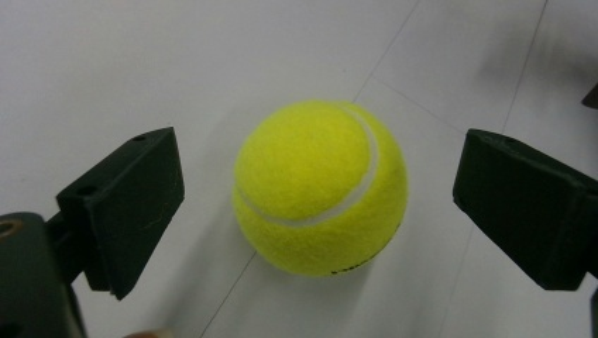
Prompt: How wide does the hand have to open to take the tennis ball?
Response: Best guess: 0.059 m.

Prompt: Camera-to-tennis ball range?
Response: Roughly 0.089 m from the viewpoint.

